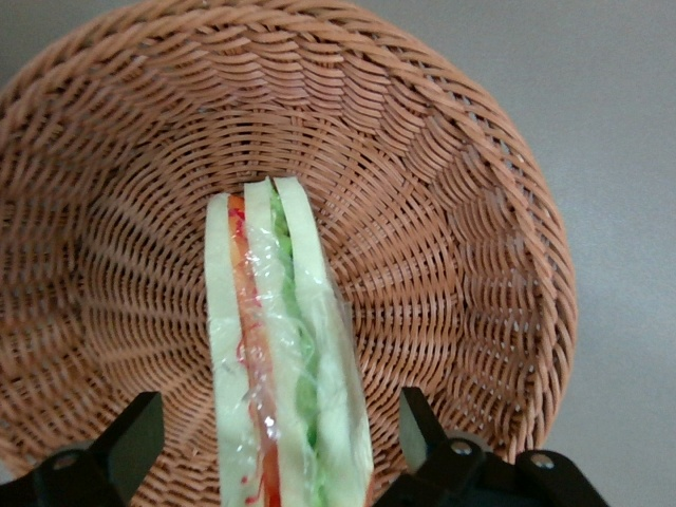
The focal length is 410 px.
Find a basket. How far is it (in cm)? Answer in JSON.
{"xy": [444, 189], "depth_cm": 20.2}
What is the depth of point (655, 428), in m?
0.250
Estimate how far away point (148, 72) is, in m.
0.181
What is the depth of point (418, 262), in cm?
21.8
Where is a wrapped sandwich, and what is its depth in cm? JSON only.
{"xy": [282, 371], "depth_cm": 14.1}
